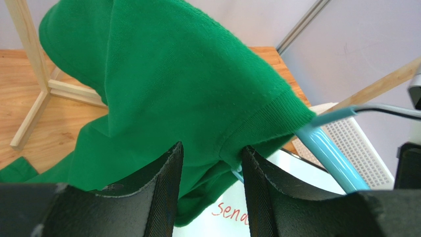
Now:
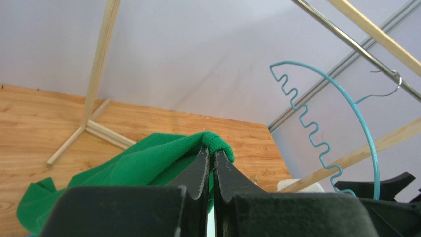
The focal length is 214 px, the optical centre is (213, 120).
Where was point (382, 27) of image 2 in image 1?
out of view
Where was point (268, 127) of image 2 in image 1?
[276, 49]
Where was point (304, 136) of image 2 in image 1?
[320, 53]
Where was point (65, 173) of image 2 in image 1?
[42, 153]
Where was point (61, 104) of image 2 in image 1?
[6, 65]
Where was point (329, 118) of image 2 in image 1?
[355, 22]
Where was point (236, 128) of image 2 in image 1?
hidden
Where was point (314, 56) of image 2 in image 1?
out of view
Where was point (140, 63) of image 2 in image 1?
out of view
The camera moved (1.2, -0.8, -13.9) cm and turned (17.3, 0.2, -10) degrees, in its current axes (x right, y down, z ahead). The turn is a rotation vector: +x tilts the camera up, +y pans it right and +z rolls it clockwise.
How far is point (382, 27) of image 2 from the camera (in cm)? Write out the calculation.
Same point in image 1: out of view, so can't triangulate
Depth by eye: about 76.2 cm
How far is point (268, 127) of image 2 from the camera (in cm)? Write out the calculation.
Same point in image 1: (276, 49)
Lens distortion: small
Without the rotation = (276, 49) rotated by (-17.3, -0.2, 10) degrees = (278, 127)
Shift in x = 278 - 268 = 10 px
Pixels from centre = 278 - 213 = 65 px
Depth = (focal length * move right - pixels from centre * move ahead) / shift = (214 * 1.2 - 65 * (-13.9)) / 10 = (256.8 - (-903.5)) / 10 = 1160.3 / 10 = 116.0 cm
